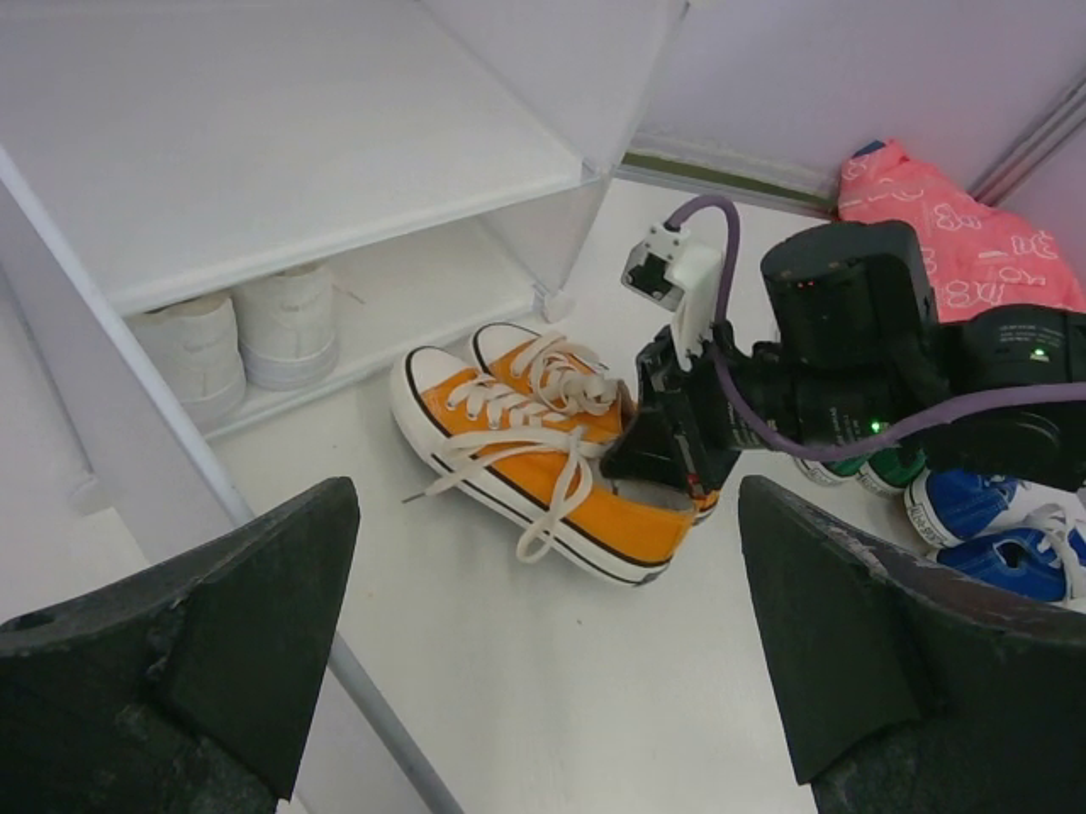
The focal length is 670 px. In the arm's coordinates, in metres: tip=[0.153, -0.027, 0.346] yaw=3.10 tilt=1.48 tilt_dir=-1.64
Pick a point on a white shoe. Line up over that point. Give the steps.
White shoe: pixel (284, 309)
Going straight down, the gripper lands at: (369, 723)
Gap right in the picture ~ -0.104 m
Gap up in the picture ~ 0.250 m
Picture right, in the arm's axes = (cos(yaw), sin(yaw)) = (cos(3.10), sin(3.10)) = (-0.999, 0.042)
Picture up, in the arm's axes = (-sin(yaw), cos(yaw)) = (-0.042, -0.999)
Move = gap right * picture right + gap up * picture up = -0.104 * (-0.999, 0.042) + 0.250 * (-0.042, -0.999) = (0.093, -0.254) m
New position = tip + move = (0.153, -0.027) + (0.093, -0.254) = (0.246, -0.281) m
Distance to move = sqrt(0.093**2 + (-0.254)**2) = 0.270 m
Lined up to begin with (within 0.02 m)? 0.270 >= 0.02, so no
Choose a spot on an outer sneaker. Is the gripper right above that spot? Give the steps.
Outer sneaker: pixel (515, 453)
Going straight down, the gripper lands at: (369, 723)
Gap right in the picture ~ 0.062 m
Gap up in the picture ~ 0.155 m
Picture right, in the arm's axes = (cos(yaw), sin(yaw)) = (cos(3.10), sin(3.10)) = (-0.999, 0.042)
Picture up, in the arm's axes = (-sin(yaw), cos(yaw)) = (-0.042, -0.999)
Move = gap right * picture right + gap up * picture up = 0.062 * (-0.999, 0.042) + 0.155 * (-0.042, -0.999) = (-0.068, -0.152) m
New position = tip + move = (0.153, -0.027) + (-0.068, -0.152) = (0.085, -0.179) m
Distance to move = sqrt((-0.068)**2 + (-0.152)**2) = 0.167 m
Lined up (within 0.02 m)? 0.167 >= 0.02, so no
